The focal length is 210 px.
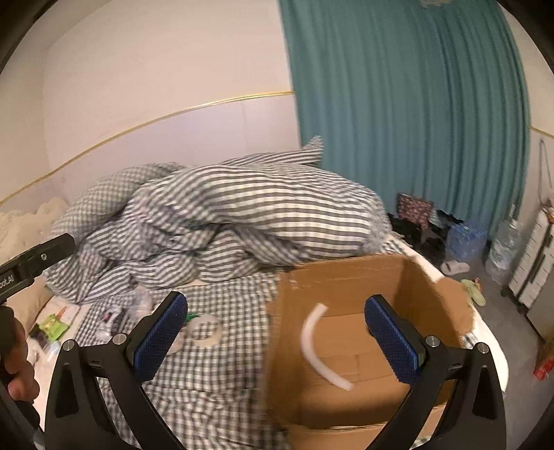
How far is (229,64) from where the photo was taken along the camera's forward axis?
1002 mm

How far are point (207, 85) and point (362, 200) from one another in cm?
120.8

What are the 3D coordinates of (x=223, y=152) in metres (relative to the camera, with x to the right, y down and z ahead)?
(-0.344, -0.515, 1.278)

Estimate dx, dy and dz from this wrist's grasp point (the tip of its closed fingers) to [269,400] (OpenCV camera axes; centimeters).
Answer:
(-0.9, 14.9, 5.5)

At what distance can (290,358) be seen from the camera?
0.947 feet

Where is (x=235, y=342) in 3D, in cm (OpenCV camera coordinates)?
(-9.0, 23.8, 41.3)

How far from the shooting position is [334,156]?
4.803 feet

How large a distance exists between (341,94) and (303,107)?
1.043 feet

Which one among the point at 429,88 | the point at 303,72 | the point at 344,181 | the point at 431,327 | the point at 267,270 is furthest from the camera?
the point at 429,88

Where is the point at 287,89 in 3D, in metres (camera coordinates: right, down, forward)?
(0.063, -0.905, 1.142)

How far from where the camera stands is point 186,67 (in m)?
0.956

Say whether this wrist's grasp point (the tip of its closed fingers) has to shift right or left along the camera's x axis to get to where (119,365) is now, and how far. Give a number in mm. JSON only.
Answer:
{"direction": "left", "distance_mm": 56}

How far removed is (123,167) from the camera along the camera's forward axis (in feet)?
3.839

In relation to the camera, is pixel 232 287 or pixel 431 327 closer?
pixel 431 327

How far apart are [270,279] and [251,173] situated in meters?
0.275

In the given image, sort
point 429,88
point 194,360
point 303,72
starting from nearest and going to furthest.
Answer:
1. point 194,360
2. point 303,72
3. point 429,88

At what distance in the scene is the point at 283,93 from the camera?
1.151 meters

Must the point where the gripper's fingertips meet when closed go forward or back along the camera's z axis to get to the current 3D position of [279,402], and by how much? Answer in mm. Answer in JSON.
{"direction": "forward", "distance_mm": 76}

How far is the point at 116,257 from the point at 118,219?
0.427ft

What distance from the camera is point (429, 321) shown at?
0.258m

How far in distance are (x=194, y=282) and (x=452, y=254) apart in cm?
175.3

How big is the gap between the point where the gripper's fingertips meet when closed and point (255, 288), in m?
0.439

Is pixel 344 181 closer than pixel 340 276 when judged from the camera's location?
No

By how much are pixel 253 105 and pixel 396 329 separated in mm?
1387

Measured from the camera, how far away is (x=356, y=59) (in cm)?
110.4

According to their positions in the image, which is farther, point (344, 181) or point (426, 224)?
point (426, 224)

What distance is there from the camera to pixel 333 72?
1.150m
